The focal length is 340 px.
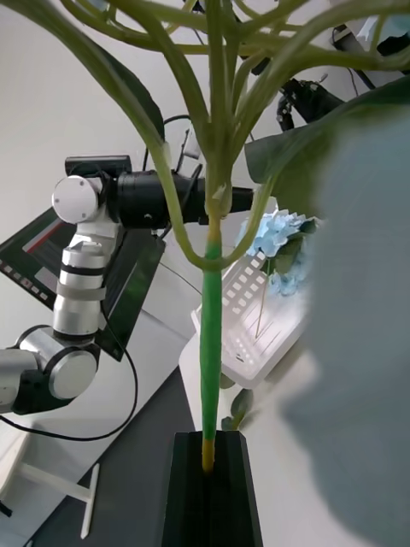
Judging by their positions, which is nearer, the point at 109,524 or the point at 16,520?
the point at 109,524

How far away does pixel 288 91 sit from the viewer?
995mm

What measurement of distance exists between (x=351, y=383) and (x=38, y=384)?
471 millimetres

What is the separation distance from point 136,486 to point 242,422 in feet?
6.757

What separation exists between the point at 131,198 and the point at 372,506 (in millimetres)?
492

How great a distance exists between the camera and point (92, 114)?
1.986 m

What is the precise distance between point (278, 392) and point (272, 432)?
0.074 meters

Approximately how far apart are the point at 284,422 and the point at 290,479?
0.302 feet

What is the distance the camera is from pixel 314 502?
0.447 m

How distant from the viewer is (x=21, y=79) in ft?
6.102

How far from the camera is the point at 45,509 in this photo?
9.410 feet

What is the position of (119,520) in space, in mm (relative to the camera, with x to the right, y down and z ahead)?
(-543, 1636, 2211)

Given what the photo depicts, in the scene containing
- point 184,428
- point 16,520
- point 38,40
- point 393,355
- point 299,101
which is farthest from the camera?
point 16,520

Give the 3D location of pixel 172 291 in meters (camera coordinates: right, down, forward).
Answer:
(-0.210, 0.120, 2.478)

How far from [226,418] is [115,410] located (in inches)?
91.71

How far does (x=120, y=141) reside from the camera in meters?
2.064

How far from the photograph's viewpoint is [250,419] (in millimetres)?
642

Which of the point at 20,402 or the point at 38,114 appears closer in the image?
the point at 20,402

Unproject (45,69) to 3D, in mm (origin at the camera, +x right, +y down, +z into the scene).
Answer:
(-872, -1154, 1868)

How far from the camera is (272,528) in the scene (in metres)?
0.475

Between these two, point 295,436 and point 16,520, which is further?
point 16,520

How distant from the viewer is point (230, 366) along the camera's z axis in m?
0.645

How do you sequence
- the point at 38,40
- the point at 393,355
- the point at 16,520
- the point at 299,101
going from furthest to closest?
1. the point at 16,520
2. the point at 38,40
3. the point at 299,101
4. the point at 393,355
